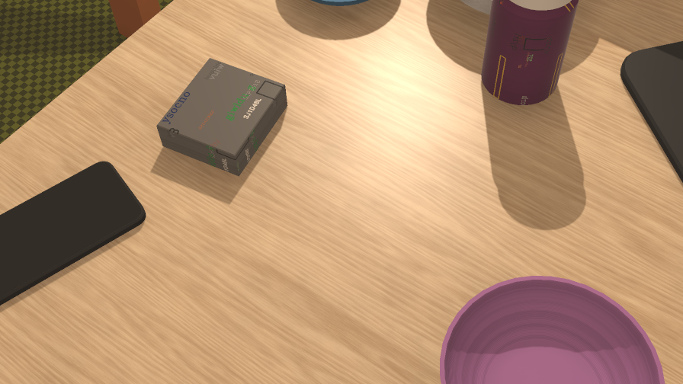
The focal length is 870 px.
- Compute the depth of the surface at 496,321 in camera coordinates. Answer in a sentence.
- The camera is 59 cm from the surface at 496,321.
- Could you tell me how far apart the surface at 1,64 and the surface at 479,333 really are? Tell me briefly.
- Roughly 160 cm in a straight line.
- What depth would a depth sensor at the camera report for the box located at 222,116? Answer in a sentence.
- It's 69 cm away.
- distance from camera to the surface at 366,2? Tell me briefly.
- About 80 cm from the camera.
- Find the depth of the surface at 479,333. Tell me briefly.
- Around 59 cm.
- What distance is there between the box located at 222,116 and the surface at 30,270? Tell me briefly.
- Approximately 19 cm.
- Which of the surface at 30,270 or the surface at 1,64 is the shorter distance from the camera? Tell me briefly.
- The surface at 30,270, by the look of it.
